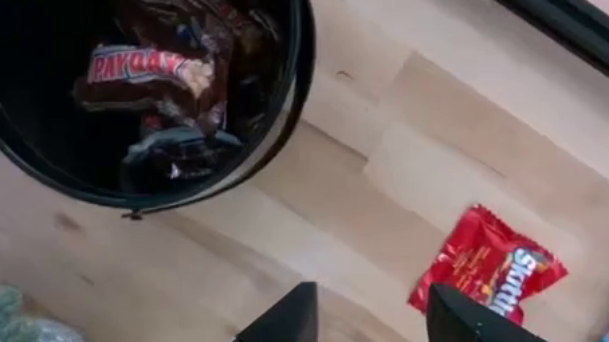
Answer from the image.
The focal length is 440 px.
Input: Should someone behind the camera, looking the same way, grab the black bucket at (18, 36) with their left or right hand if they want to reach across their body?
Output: right
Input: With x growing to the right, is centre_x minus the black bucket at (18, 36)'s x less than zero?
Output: no
